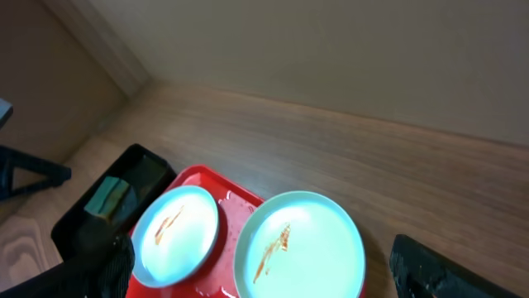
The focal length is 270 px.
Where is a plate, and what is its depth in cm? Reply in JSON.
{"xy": [300, 256], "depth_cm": 37.1}
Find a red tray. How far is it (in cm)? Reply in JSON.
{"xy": [212, 282], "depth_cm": 40.9}
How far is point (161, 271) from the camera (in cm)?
45.3
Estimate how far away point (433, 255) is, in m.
0.075
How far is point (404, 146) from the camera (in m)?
0.423
